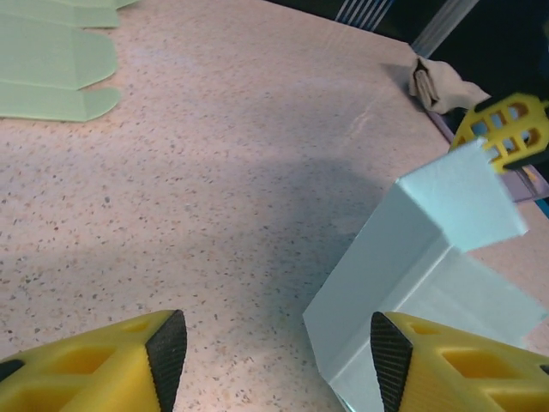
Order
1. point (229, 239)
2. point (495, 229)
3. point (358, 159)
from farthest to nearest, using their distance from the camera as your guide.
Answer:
point (358, 159), point (229, 239), point (495, 229)

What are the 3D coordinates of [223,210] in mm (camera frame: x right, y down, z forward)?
(-46, 5, 303)

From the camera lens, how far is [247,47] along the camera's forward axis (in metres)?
0.479

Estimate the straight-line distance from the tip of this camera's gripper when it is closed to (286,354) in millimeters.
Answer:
180

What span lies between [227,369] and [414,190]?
6.76 inches

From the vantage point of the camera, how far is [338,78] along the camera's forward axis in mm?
546

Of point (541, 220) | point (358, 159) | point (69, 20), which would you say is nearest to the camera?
point (69, 20)

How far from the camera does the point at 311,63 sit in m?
0.535

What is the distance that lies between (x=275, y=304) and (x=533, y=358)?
8.72 inches

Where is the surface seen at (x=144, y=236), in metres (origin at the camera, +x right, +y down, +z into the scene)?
(-0.101, 0.024, 0.258)

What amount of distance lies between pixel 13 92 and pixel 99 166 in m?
0.095

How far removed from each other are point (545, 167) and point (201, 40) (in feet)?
2.246

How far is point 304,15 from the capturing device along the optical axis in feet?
2.072

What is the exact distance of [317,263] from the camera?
1.040 feet

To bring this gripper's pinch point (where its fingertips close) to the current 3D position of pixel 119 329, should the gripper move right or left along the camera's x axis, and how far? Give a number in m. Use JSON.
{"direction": "left", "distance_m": 0.037}

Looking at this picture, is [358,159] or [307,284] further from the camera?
[358,159]

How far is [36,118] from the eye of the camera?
27.1cm

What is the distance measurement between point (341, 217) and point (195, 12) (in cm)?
35.8

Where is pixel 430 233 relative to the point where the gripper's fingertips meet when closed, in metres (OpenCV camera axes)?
(0.069, -0.022, 0.056)

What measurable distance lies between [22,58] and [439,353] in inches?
15.11

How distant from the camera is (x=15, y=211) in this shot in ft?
0.748

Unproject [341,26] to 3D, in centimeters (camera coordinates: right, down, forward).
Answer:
(14.0, -37.1, 68.7)

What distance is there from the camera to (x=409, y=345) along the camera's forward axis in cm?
6.9

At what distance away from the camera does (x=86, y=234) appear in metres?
0.240

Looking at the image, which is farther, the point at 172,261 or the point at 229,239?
the point at 229,239

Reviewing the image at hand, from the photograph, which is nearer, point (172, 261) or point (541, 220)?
point (172, 261)

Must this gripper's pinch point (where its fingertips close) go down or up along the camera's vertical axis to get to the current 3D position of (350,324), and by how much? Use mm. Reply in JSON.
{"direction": "down", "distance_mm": 32}
